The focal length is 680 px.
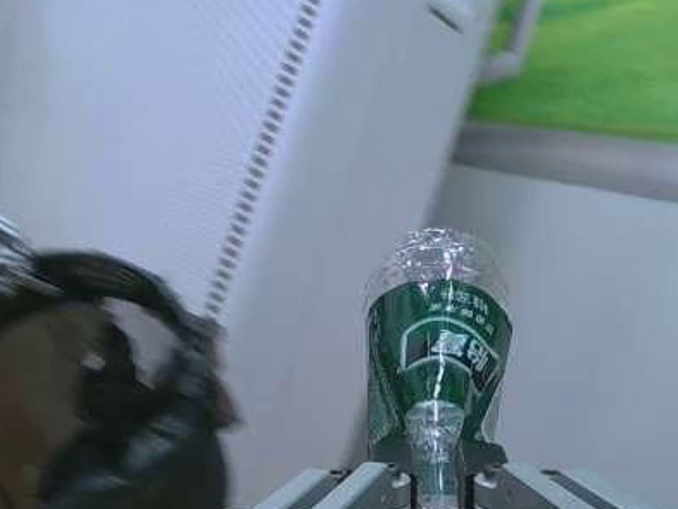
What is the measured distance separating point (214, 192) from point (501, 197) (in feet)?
1.781

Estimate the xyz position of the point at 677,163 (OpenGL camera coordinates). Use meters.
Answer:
(0.490, 0.133, -0.944)

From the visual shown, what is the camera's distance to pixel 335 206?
861 mm

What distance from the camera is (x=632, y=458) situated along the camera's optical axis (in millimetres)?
889

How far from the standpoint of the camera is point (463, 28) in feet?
3.046

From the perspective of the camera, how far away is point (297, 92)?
80.2cm

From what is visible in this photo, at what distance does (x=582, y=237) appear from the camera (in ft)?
3.387

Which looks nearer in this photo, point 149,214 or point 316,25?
point 316,25

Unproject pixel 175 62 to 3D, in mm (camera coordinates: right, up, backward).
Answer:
(-232, 273, -1009)

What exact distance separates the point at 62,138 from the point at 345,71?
793 mm

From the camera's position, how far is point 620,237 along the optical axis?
3.225 ft

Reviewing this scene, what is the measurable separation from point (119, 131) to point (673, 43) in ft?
2.826

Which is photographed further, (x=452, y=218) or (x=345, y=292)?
(x=452, y=218)

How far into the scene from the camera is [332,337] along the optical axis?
916 millimetres

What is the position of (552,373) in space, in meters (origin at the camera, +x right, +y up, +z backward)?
(0.334, -0.186, -1.018)

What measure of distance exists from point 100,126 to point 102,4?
0.361 meters

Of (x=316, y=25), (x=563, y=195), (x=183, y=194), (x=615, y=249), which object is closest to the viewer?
(x=316, y=25)

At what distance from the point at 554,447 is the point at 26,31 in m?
1.579

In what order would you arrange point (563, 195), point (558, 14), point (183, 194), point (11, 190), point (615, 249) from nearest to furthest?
point (183, 194) → point (615, 249) → point (563, 195) → point (558, 14) → point (11, 190)

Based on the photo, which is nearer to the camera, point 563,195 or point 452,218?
point 563,195

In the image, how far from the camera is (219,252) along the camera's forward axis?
81.7cm

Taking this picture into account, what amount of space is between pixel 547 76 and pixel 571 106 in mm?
83

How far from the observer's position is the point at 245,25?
0.885 m
